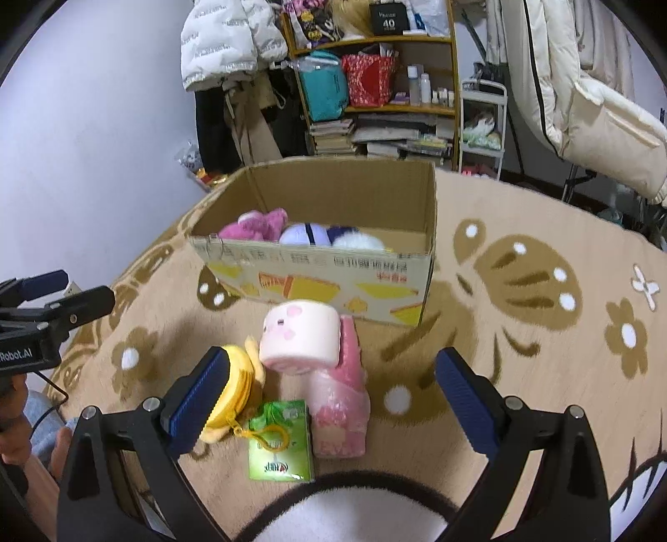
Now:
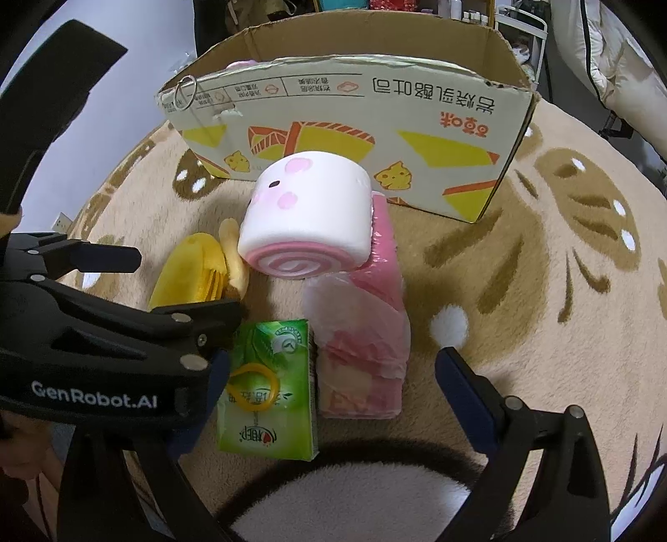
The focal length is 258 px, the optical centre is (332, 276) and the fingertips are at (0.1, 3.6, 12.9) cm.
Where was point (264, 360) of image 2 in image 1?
[278, 423]
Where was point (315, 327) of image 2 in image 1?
[309, 404]
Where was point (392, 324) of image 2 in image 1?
[355, 400]
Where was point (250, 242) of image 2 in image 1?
[267, 357]
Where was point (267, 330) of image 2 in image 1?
[279, 406]
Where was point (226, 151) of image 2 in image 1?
[242, 282]
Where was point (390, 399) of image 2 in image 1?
[357, 444]
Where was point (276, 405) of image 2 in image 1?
[287, 448]
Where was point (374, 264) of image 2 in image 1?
[344, 365]
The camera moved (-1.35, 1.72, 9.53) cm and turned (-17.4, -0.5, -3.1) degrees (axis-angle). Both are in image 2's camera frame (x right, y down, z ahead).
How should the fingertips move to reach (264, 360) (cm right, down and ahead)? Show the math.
Match in image 1: (278, 423)
Lens distortion: too large to triangulate
Estimated depth ≈ 12.5 cm
Right of the camera ≈ -3.5 cm
Down from the camera ≈ 4.3 cm
Offset = (right, down, depth) − fingertips = (-3.5, 4.3, 12.5) − (0.1, 3.6, 12.9) = (-3.6, 0.7, -0.4) cm
Between the fingers? maybe
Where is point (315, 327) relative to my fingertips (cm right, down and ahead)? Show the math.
Match in image 1: (309, 404)
Lens distortion: too large to triangulate
Estimated depth ≈ 13.8 cm
Right of the camera = (x − centre x) × depth / focal length = (315 − 332) × 13.8 / 258 = -0.9 cm
Down from the camera = (y − centre y) × depth / focal length = (327 − 276) × 13.8 / 258 = 2.7 cm
Offset = (right, down, depth) − fingertips = (-0.9, 2.7, 13.8) − (0.1, 3.6, 12.9) = (-1.0, -0.9, 0.9) cm
Between the fingers? maybe
